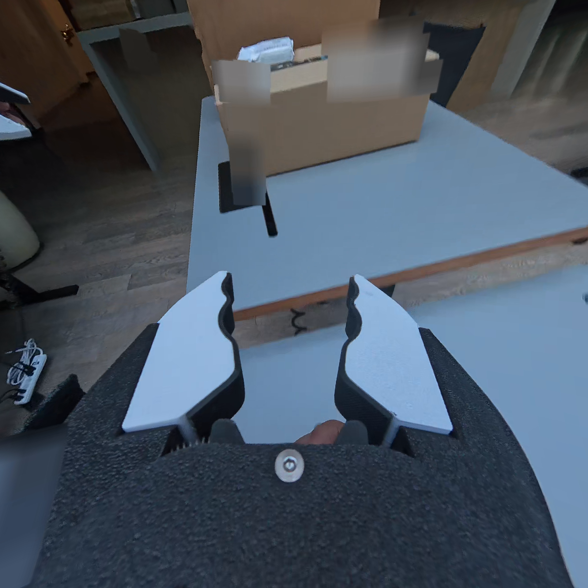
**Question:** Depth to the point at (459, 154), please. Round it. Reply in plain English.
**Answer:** Close to 0.6 m.

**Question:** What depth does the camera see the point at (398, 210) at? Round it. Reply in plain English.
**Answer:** The camera is 0.5 m from the point at (398, 210).

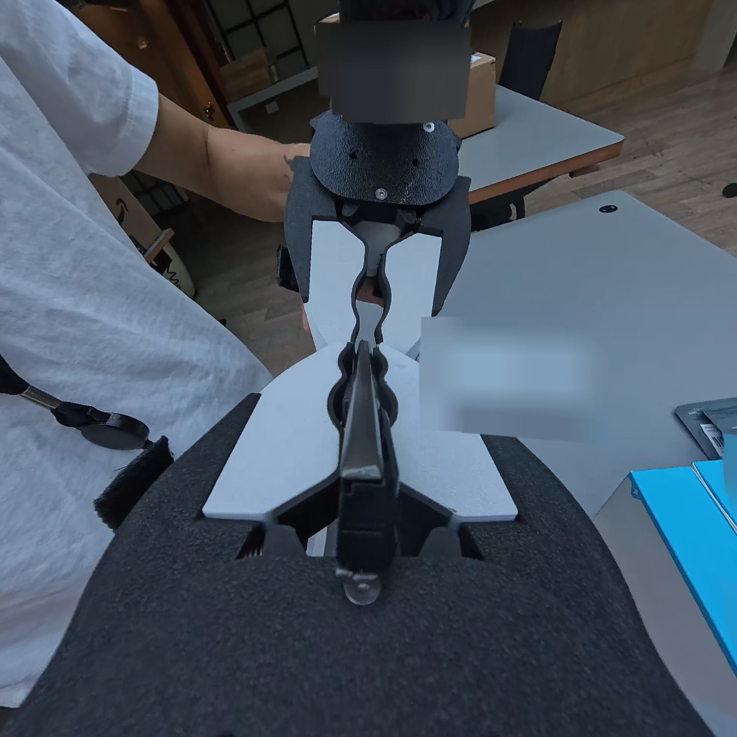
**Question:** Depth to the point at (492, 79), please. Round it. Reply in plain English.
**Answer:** Close to 0.9 m.

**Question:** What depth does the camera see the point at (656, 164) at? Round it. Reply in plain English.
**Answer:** The camera is 2.1 m from the point at (656, 164).

